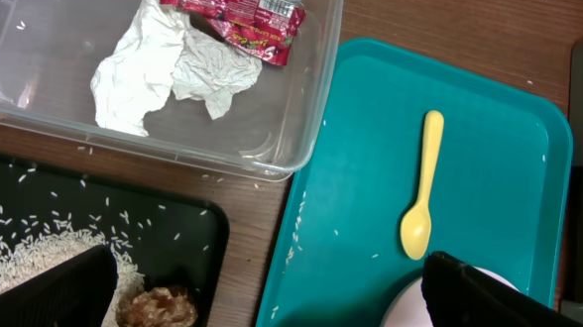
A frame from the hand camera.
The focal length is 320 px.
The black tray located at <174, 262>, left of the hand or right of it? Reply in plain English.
The side of the gripper that the black tray located at <174, 262> is on is the left.
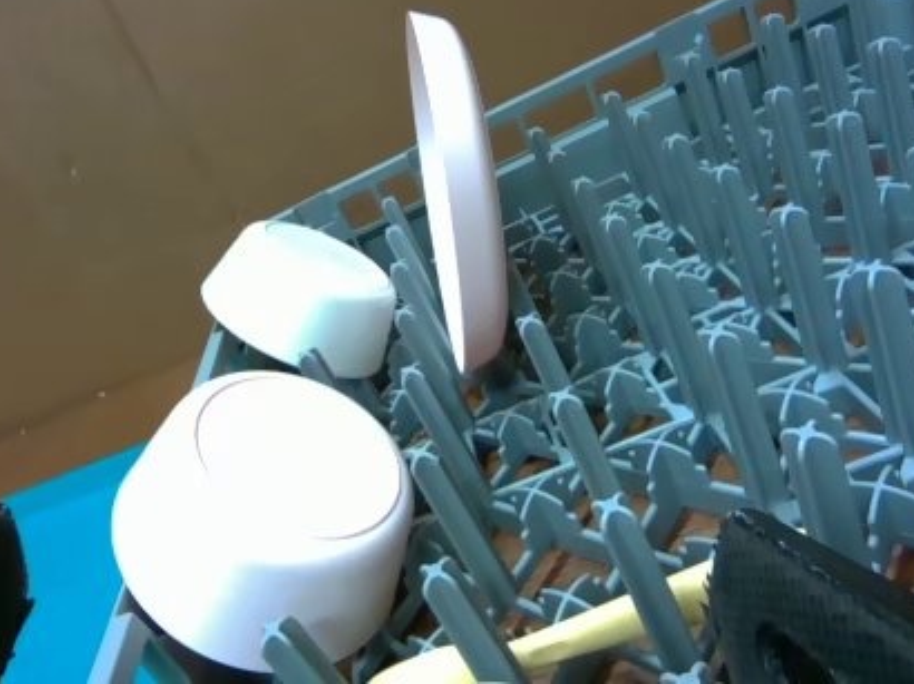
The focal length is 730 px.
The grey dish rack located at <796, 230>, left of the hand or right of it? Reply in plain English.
The side of the gripper that the grey dish rack located at <796, 230> is on is the right.
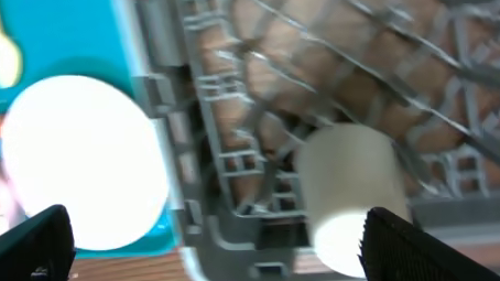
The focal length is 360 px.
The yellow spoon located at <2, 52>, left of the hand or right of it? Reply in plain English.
The side of the gripper that the yellow spoon located at <2, 52> is on is the left.
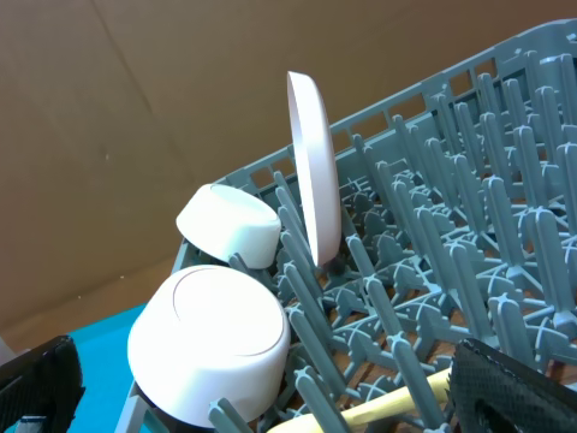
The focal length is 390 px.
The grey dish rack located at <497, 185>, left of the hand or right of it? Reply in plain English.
The side of the gripper that the grey dish rack located at <497, 185> is on is the right.
